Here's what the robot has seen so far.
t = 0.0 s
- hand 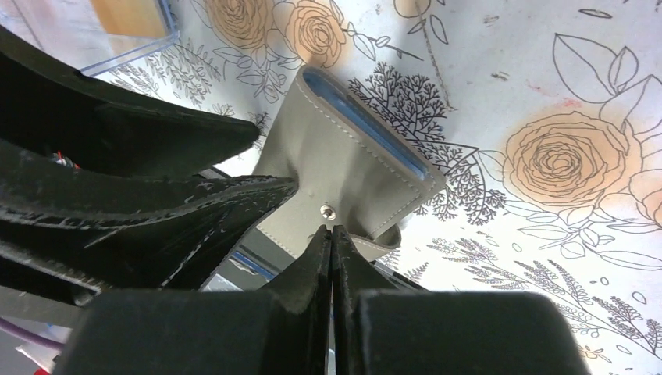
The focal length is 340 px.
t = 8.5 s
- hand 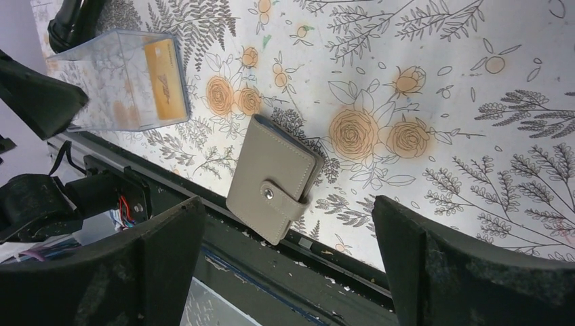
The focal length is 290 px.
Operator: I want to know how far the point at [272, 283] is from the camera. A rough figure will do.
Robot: About 33 cm.
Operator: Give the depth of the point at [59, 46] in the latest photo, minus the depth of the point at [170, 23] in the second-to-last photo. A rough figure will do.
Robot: 24 cm.
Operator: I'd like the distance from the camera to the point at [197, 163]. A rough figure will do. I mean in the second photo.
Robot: About 35 cm.
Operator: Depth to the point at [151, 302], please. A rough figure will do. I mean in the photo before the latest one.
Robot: About 3 cm.
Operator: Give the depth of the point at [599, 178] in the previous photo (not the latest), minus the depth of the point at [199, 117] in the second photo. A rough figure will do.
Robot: -21 cm.
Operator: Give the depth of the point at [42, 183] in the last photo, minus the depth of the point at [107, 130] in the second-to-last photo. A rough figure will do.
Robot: 26 cm.
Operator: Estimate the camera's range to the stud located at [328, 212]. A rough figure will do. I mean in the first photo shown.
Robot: About 17 cm.
